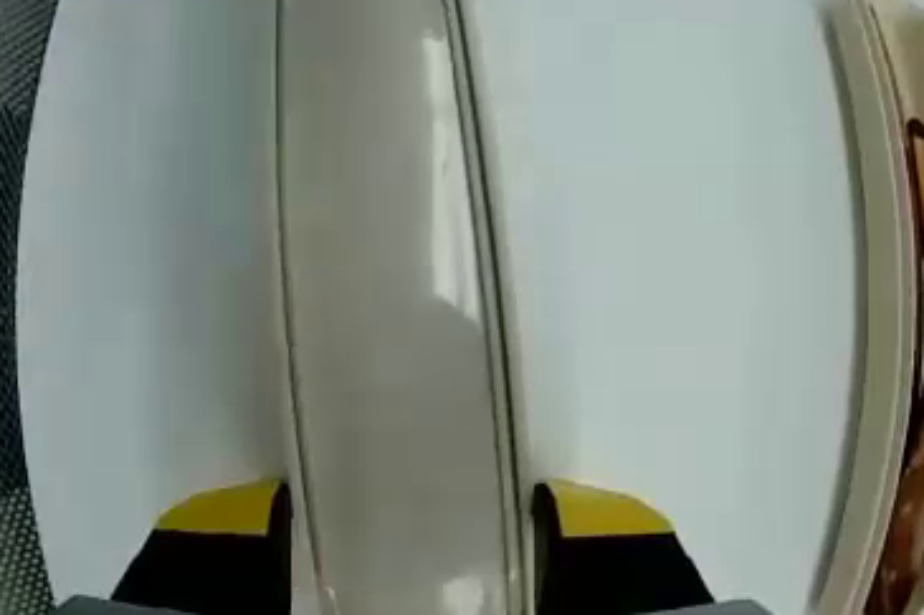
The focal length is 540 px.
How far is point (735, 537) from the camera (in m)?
0.117
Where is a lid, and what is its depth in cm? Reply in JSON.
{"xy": [391, 244], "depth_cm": 13.0}
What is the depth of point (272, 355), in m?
0.128
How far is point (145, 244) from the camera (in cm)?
13.3
